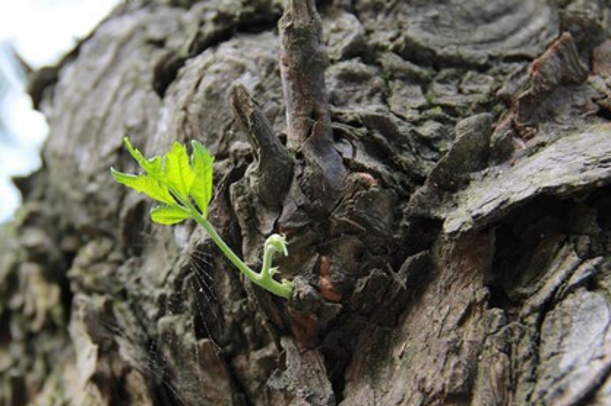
Guess how far the green leaf at pixel (202,175) is from the lens. Report lengths in centimeters. Round it. ~19 cm
Estimate the physical length of the green leaf at pixel (202,175) from the picture. Report lengths in centimeters. Round it. ~2 cm
What would the small twig at pixel (263,149) measure tip to tip? Report lengths in centimeters. Round it. ~3 cm
